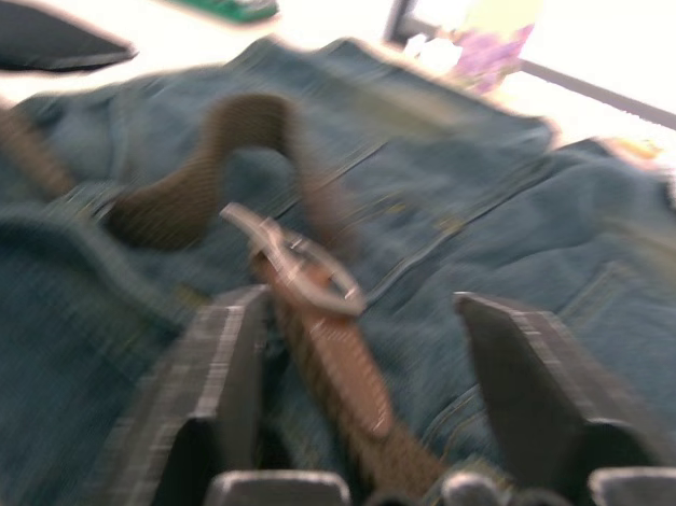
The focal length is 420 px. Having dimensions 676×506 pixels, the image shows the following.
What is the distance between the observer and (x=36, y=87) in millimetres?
246

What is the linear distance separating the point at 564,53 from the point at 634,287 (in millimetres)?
602

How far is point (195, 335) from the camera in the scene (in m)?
0.069

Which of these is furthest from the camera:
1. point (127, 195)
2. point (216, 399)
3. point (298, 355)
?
point (127, 195)

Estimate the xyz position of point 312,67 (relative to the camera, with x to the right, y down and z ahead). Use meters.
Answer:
(-0.023, -0.163, 0.369)

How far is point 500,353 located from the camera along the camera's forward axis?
0.079 m

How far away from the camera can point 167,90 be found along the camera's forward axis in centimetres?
27.0

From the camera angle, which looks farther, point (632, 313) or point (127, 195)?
point (632, 313)

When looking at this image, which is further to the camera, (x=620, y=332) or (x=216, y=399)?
(x=620, y=332)

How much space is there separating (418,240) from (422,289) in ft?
0.116

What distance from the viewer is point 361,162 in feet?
0.841

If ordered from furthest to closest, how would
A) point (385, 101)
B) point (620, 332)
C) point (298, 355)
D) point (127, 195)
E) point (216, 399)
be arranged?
1. point (385, 101)
2. point (620, 332)
3. point (127, 195)
4. point (298, 355)
5. point (216, 399)

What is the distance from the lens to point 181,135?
228 millimetres

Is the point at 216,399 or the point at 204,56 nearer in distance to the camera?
the point at 216,399

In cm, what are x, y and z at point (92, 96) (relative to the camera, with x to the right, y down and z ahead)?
(-14.3, -9.1, 24.2)

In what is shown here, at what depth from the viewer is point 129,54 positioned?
12.79 inches

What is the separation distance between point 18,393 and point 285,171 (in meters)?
0.150

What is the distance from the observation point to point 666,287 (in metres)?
0.235

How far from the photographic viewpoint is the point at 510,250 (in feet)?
0.695

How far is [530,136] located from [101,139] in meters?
0.333

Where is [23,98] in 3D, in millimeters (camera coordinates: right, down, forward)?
(-176, -87, 232)

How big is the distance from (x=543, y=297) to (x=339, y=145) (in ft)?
0.489

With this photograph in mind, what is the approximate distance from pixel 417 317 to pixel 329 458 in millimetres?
72
